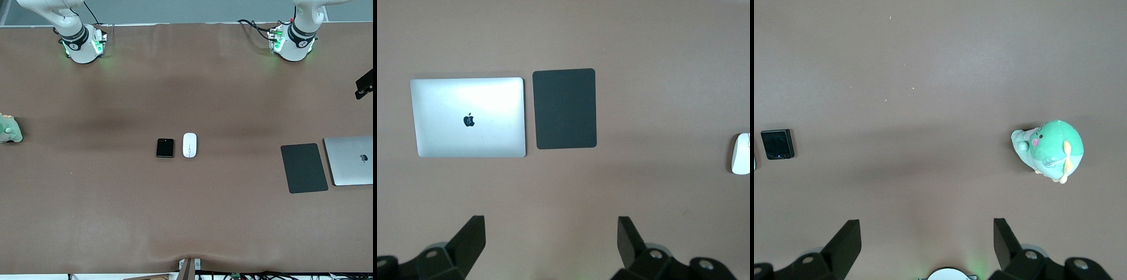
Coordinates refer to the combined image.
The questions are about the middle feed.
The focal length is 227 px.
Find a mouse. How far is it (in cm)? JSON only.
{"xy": [740, 153], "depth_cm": 59.1}
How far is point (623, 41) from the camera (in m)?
0.575
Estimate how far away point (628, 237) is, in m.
0.123
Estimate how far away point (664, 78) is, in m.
0.587
